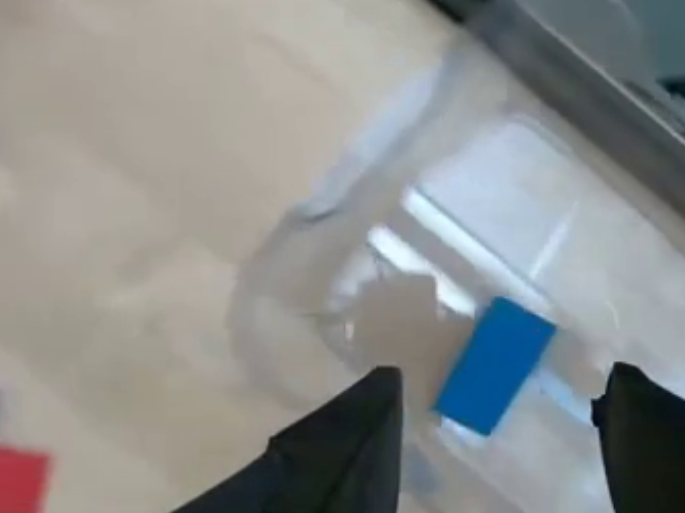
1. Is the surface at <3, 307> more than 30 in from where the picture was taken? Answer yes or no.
no
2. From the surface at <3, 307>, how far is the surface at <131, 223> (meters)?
0.069 m
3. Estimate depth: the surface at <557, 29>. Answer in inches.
11.8 in
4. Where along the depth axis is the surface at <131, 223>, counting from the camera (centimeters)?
32.5 cm
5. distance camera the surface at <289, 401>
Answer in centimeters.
31.5 cm
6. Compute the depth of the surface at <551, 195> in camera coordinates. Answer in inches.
12.3 in
